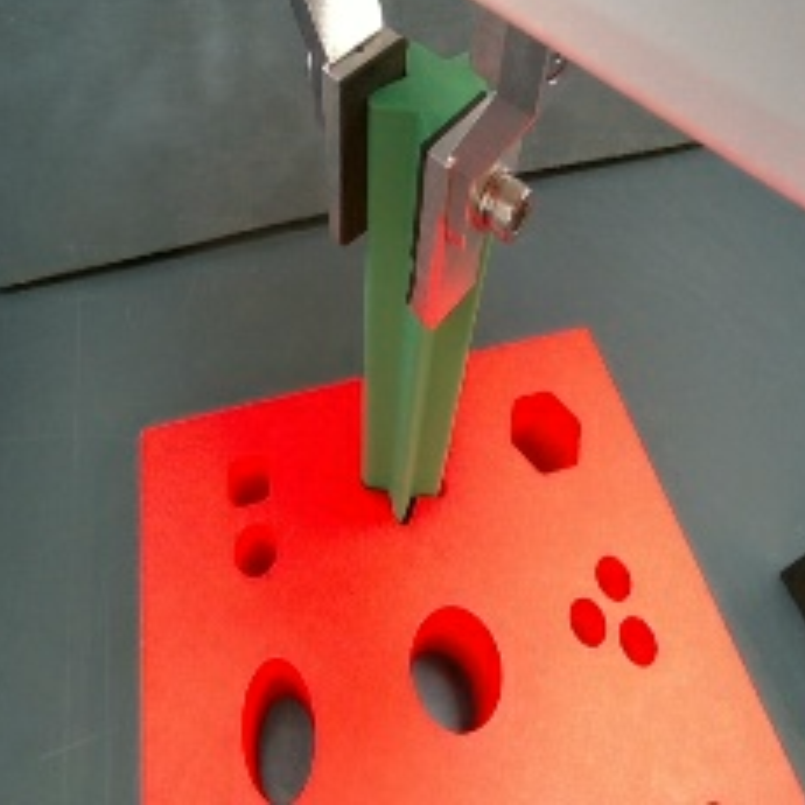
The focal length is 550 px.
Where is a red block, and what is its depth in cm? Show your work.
Location: (554, 568)
Opposite edges: (141, 568), (698, 568)
Size in pixels = 698 - 141 = 557 px
Physical size ≈ 23.5 cm
Distance = focal length × physical size / size in pixels = 550 × 23.5 / 557 = 23.2 cm
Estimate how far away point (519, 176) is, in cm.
42.7
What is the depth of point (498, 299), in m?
0.37
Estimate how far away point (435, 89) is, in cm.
13.5
